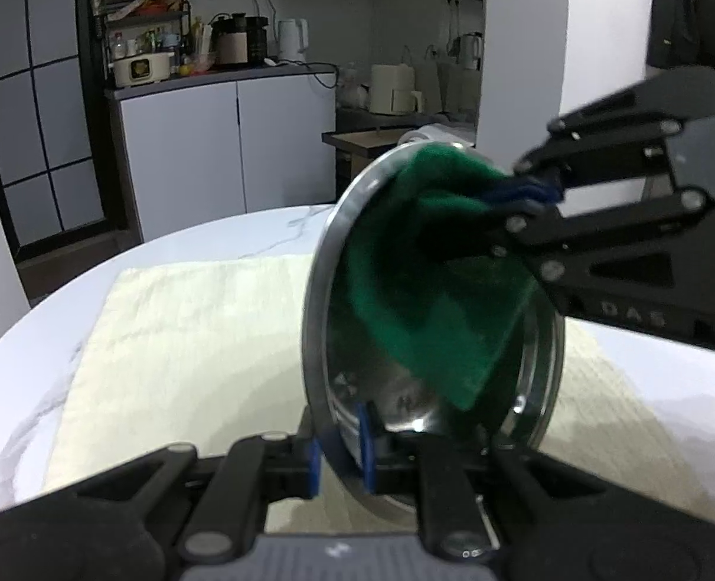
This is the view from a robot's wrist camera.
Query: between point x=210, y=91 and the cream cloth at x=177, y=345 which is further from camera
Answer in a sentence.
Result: Of the two, point x=210, y=91 and the cream cloth at x=177, y=345, the farther is point x=210, y=91.
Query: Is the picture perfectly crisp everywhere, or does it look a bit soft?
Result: It looks a bit soft, with blur on the gripper parts and the things in the background.
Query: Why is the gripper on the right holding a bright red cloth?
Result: The cloth that gripper is holding is actually green, not red.
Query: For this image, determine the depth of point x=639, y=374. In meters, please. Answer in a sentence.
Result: The z-distance from the camera to point x=639, y=374 is 0.22 metres.
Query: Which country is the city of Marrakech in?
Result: Morocco
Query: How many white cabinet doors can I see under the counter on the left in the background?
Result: There are two white cabinet doors under that counter.
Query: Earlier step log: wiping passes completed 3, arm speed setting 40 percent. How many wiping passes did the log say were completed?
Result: 3 passes
